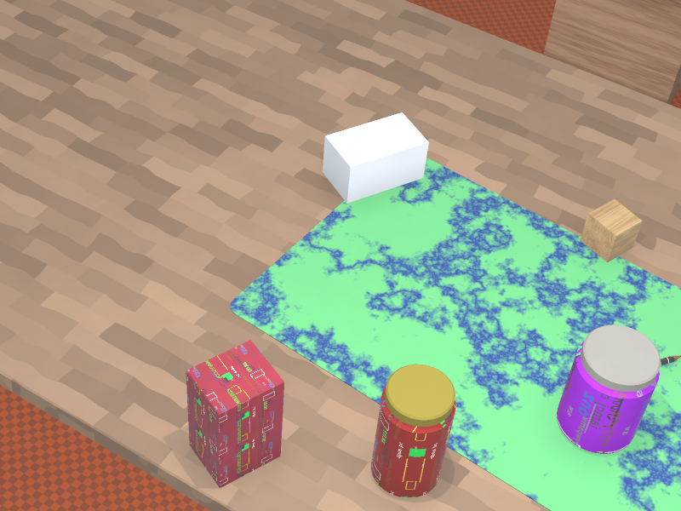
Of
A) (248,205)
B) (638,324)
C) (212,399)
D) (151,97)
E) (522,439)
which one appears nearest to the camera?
(212,399)

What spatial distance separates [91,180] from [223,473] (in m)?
0.509

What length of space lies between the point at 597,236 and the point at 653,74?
1.589 m

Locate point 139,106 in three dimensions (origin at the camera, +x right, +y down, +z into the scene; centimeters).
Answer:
(-28.8, -21.4, 162.5)

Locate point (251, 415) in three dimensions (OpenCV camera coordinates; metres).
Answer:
(-0.089, 0.160, 1.137)

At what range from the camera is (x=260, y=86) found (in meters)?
1.675

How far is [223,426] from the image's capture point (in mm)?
1119

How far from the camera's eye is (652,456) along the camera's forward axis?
49.57 inches

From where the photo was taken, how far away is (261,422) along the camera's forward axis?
3.798 feet

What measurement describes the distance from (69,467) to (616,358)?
1.243 metres

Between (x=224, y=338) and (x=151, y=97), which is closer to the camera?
(x=224, y=338)

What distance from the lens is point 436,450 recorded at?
114.5cm

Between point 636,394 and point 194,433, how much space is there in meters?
0.463

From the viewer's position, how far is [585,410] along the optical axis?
1213 mm

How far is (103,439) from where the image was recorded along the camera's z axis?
124.1cm

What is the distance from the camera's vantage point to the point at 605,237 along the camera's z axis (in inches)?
57.04

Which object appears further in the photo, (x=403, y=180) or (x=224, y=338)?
(x=403, y=180)

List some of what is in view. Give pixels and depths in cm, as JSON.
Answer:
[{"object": "box", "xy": [374, 157], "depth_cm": 148.0}, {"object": "jar", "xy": [609, 388], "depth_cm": 118.0}]
